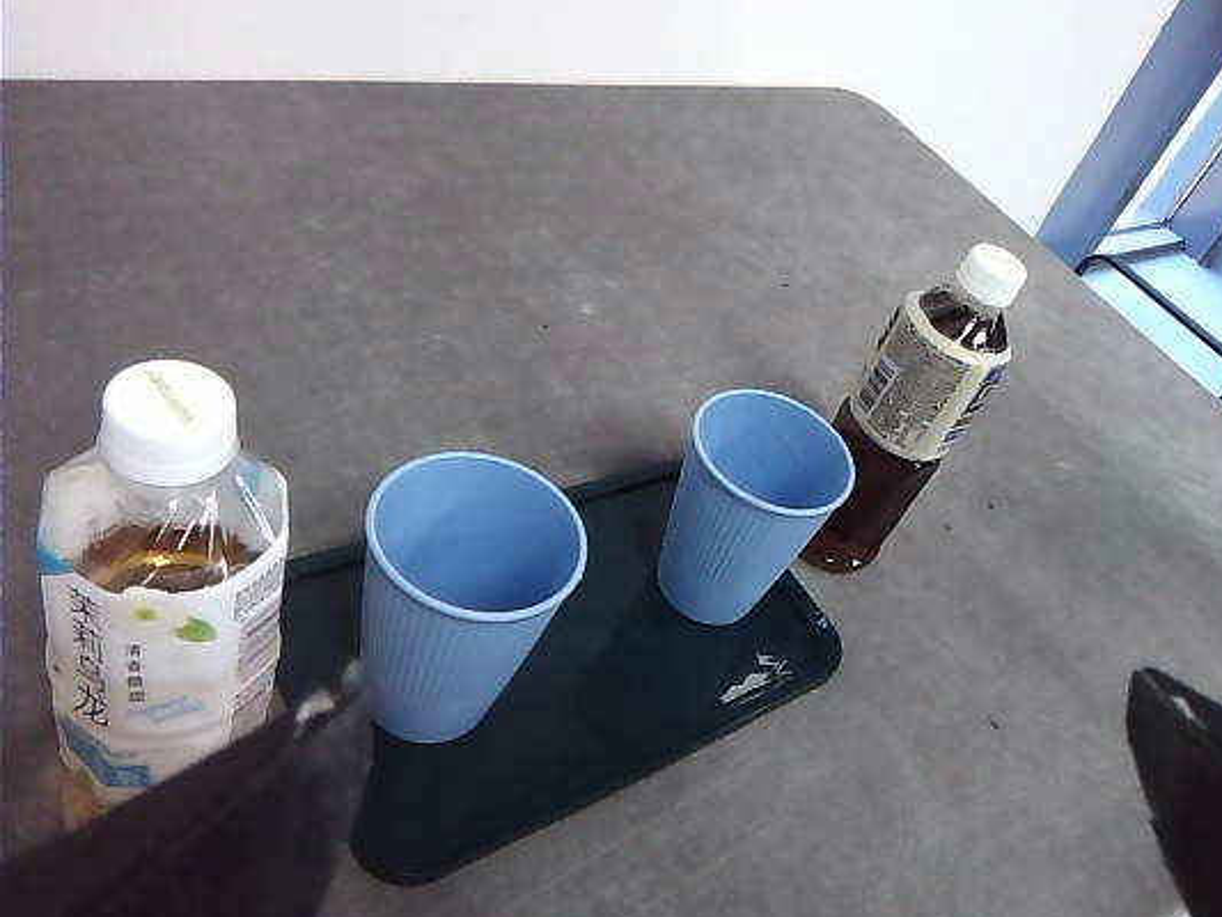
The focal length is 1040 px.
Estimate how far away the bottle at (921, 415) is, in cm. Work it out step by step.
Actual size ≈ 6.0 cm
Edge pixels: (861, 376), (959, 440)
Apparent size = √((959 − 861)² + (440 − 376)²) = 117 px
Distance = focal length × actual size ÷ apparent size = 1040 × 6.0 ÷ 117 = 53.3 cm
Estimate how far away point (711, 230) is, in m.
0.840
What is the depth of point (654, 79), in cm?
96.6
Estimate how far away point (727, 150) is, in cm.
94.7
